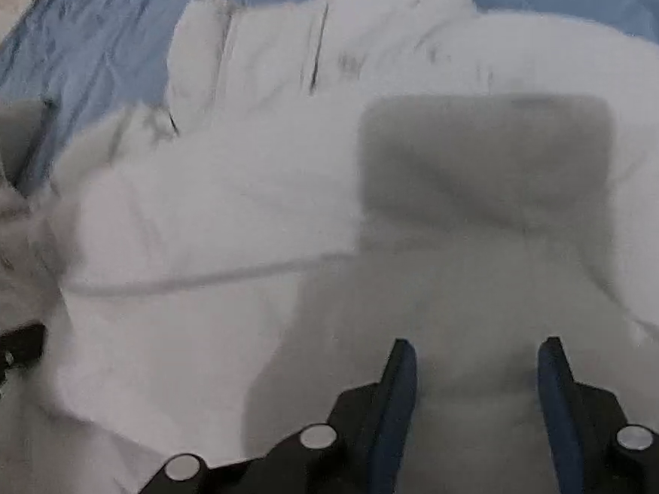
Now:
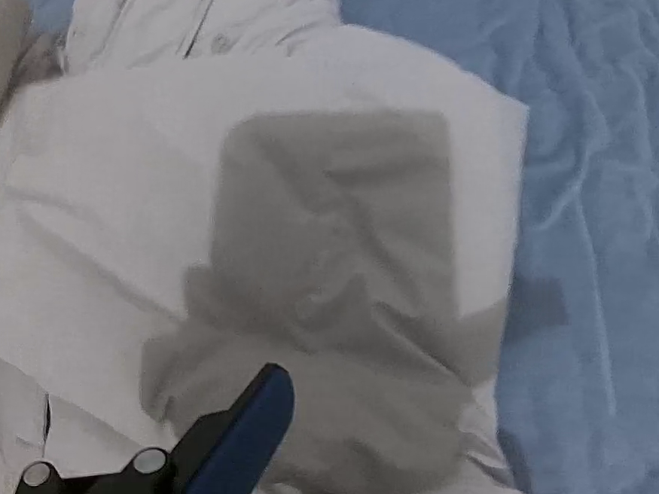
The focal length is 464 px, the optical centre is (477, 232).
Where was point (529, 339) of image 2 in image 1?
out of view
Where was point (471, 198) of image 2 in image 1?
out of view
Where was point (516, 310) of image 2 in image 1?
out of view
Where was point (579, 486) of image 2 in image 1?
out of view
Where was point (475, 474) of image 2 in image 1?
out of view
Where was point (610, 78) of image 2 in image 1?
out of view
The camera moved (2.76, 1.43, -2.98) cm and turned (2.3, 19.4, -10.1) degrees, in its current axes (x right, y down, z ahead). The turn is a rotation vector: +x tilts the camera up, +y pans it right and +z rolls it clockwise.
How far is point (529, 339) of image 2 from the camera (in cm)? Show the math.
In image 1: out of view, so can't triangulate
Estimated depth ≈ 21.5 cm
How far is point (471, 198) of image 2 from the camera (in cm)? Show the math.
In image 1: out of view, so can't triangulate
Estimated depth ≈ 19.8 cm
